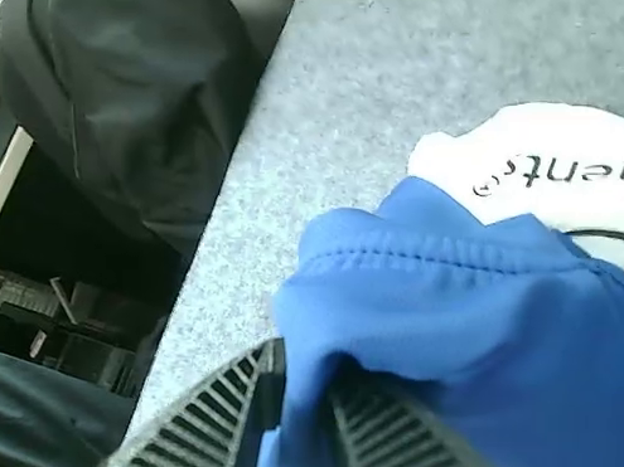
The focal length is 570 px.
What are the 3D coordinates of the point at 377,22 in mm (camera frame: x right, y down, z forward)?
(47, -150, 411)

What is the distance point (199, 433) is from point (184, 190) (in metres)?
0.461

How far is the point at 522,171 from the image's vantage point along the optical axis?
24.8cm

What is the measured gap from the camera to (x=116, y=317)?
58.58 inches

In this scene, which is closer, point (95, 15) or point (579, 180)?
point (579, 180)

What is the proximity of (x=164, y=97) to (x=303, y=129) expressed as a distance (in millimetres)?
145

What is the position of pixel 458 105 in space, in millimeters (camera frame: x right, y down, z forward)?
(85, -74, 331)

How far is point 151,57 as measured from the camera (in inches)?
19.17

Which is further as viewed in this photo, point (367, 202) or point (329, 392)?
point (367, 202)

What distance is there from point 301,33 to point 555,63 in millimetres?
229

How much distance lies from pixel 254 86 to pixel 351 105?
5.05 inches

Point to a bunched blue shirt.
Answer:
(482, 356)

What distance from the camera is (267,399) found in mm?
118

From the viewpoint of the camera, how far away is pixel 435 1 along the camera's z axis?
38.0cm

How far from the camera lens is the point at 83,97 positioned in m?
0.541

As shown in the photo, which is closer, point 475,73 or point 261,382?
point 261,382

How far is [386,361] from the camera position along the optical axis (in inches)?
4.38

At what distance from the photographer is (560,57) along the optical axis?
0.298 metres

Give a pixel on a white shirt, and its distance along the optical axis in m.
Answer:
(570, 180), 0.235 m
